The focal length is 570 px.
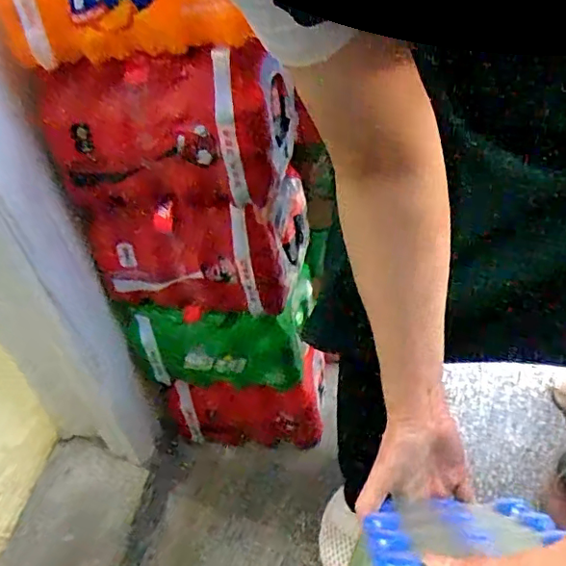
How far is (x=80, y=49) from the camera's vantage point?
0.547m

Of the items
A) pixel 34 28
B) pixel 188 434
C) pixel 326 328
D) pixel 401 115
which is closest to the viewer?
pixel 401 115

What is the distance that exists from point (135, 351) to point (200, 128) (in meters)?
0.407

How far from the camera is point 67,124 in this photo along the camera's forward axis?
2.031 ft

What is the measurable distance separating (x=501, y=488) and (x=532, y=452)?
0.081 m

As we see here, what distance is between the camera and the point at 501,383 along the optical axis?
3.263 feet

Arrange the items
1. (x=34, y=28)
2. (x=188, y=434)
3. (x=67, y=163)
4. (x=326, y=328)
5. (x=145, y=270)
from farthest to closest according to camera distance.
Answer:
(x=188, y=434)
(x=326, y=328)
(x=145, y=270)
(x=67, y=163)
(x=34, y=28)

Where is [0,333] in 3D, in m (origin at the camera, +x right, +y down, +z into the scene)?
(-0.361, 0.065, 0.731)

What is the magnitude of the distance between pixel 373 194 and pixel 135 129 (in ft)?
0.901

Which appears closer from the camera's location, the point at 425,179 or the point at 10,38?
the point at 425,179

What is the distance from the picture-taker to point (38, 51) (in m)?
0.554

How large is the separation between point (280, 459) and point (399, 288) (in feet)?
1.790

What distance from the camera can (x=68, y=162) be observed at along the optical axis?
25.25 inches

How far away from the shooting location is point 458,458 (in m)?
0.535

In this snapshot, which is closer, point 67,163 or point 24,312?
point 67,163

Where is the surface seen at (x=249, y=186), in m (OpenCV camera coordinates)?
(-0.035, -0.102, 0.601)

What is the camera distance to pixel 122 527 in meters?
0.852

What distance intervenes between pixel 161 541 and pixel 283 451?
23.3cm

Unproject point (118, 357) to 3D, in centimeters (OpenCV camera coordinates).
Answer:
(-23.7, 10.8, 82.8)

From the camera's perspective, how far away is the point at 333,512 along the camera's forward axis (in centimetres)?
83.3

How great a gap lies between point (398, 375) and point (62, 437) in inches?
27.73

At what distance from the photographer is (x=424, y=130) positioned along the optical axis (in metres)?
0.460
